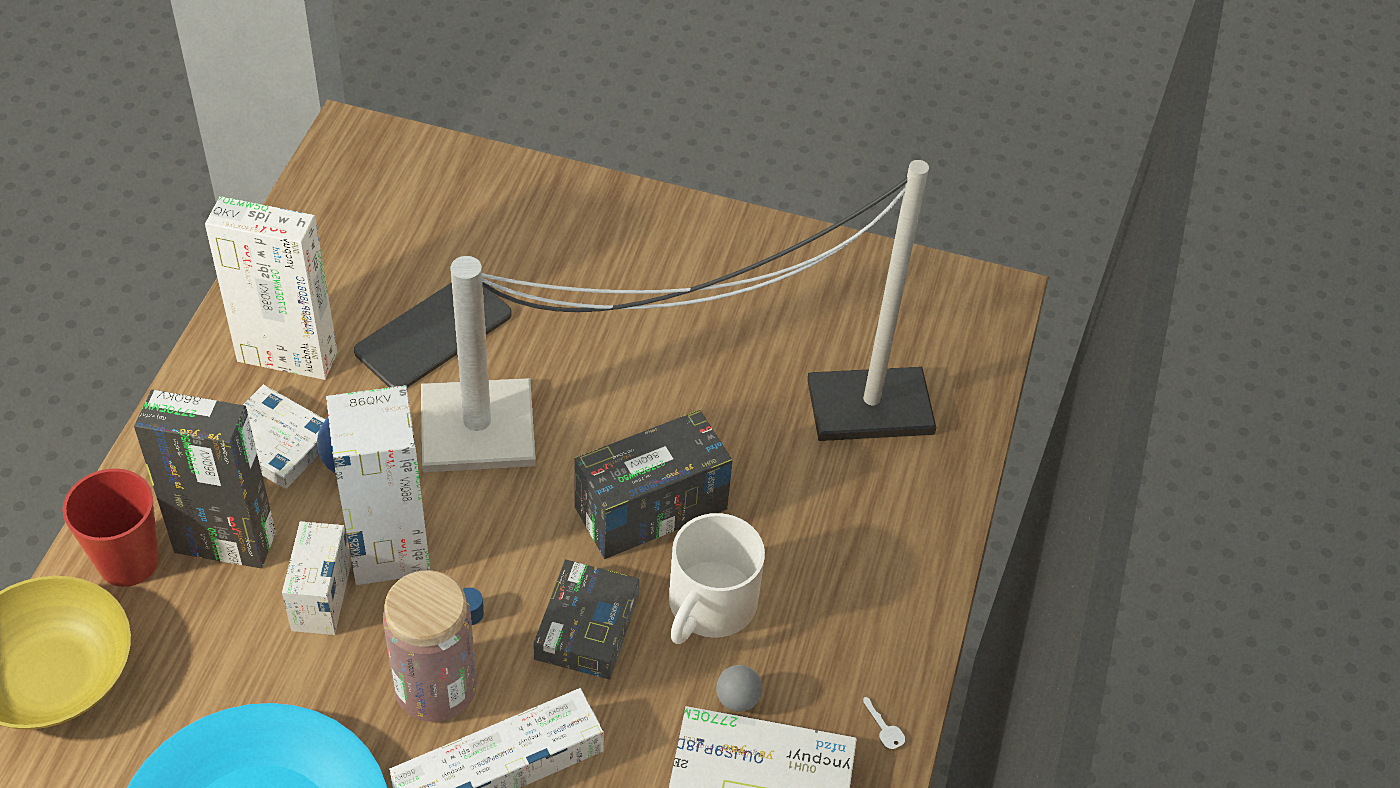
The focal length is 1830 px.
The spot at pixel (347, 250) is further than the key at pixel (886, 732) by how much in cm? No need to be exact. Write numbers in words.
Answer:
thirty-two centimetres
Check: the box at pixel (652, 483) nearer than 80 centimetres to camera?
Answer:
no
Work out how far the mug at pixel (714, 564) is from the camera's viewpoint. Measure in cm. No need to be exact. Write numbers in words.
Answer:
one hundred sixty-eight centimetres
What depth does the camera see the spot at pixel (253, 191) at in cm? No need to be exact. Write numbers in words.
Answer:
two hundred eighty-eight centimetres
I want to know how far the box at pixel (652, 483) is from the mug at pixel (714, 564). Measure in cm. No need to be exact. Write numbers in words.
Answer:
ten centimetres
Given the spot at pixel (301, 304) and the spot at pixel (1377, 555), return the one farther from the camera.
Answer:
the spot at pixel (1377, 555)
